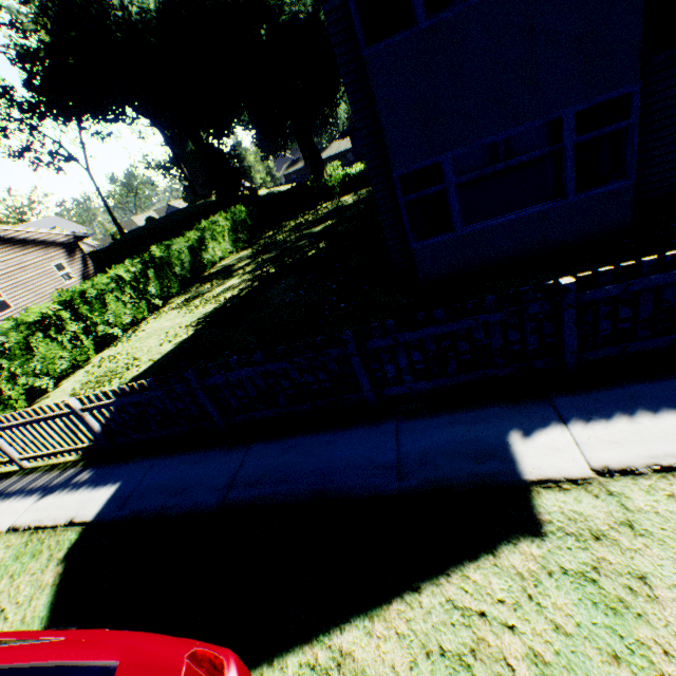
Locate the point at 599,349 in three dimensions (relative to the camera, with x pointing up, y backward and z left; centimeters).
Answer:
(-13, -399, -309)

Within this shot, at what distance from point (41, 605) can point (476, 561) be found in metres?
4.79

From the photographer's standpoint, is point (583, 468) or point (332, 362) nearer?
point (583, 468)

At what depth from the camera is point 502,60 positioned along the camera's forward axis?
560 cm

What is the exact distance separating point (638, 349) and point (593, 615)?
2.95 meters

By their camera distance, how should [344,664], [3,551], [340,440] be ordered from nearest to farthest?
[344,664]
[340,440]
[3,551]

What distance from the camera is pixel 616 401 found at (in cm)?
355

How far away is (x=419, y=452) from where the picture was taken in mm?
3861

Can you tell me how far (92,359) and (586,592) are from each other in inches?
581

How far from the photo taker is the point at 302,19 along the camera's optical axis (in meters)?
31.4

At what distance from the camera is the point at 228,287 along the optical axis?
14.8m

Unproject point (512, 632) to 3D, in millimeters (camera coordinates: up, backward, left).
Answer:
(-2024, -2326, -1203)

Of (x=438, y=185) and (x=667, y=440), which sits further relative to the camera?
(x=438, y=185)

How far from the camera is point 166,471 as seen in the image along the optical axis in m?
5.16

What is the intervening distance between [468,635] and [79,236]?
33736 mm

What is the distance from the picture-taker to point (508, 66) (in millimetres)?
5625

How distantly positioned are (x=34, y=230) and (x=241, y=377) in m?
27.6

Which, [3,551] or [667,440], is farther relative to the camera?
[3,551]

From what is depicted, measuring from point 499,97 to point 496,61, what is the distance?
511 millimetres

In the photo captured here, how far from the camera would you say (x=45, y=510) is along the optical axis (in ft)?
17.6

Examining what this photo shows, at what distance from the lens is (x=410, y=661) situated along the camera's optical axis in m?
2.38

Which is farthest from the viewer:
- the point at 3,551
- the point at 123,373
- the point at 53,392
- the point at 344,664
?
the point at 53,392

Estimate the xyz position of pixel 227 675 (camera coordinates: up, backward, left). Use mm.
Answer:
(-2067, -2070, 676)
